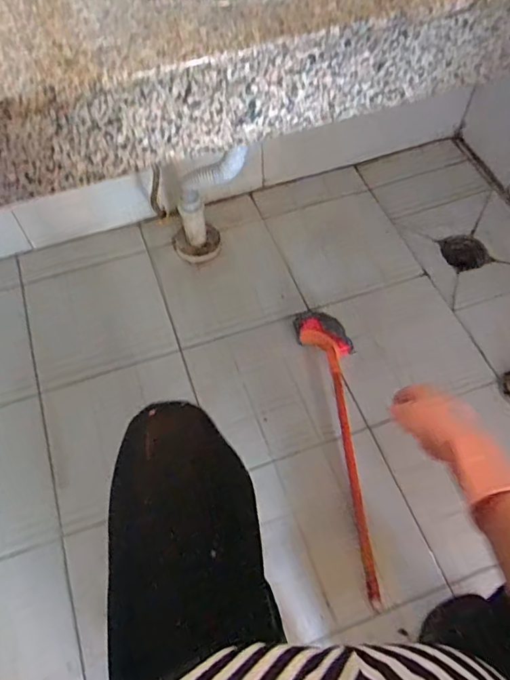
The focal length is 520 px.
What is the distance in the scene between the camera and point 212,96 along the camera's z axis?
18.48 inches

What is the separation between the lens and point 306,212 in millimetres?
1341

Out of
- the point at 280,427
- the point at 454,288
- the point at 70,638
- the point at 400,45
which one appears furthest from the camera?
the point at 454,288

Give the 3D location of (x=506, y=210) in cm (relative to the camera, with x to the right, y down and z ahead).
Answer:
(64.9, -33.4, 133.5)

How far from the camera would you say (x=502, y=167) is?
1392 millimetres

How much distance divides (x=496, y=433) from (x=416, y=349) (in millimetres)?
234

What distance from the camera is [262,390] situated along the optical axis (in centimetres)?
110.5

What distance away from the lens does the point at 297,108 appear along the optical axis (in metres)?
0.514

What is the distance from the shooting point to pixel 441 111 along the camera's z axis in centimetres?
145.3

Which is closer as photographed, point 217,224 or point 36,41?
point 36,41

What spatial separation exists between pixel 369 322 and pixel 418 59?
732mm

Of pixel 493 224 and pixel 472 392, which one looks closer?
pixel 472 392

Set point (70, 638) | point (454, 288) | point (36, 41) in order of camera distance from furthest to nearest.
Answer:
point (454, 288) > point (70, 638) > point (36, 41)

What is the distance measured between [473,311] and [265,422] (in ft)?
1.795

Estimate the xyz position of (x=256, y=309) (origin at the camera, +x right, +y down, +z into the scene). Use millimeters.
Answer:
(4, -72, 1216)

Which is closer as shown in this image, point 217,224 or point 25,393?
point 25,393

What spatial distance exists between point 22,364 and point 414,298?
2.893ft

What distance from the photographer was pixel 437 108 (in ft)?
4.777

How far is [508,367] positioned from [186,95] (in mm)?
916

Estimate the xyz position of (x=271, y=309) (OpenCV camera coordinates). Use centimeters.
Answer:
(3.9, -7.0, 121.0)

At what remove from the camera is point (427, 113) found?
1468 mm

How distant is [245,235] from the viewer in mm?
1296

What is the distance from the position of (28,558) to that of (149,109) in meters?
0.799
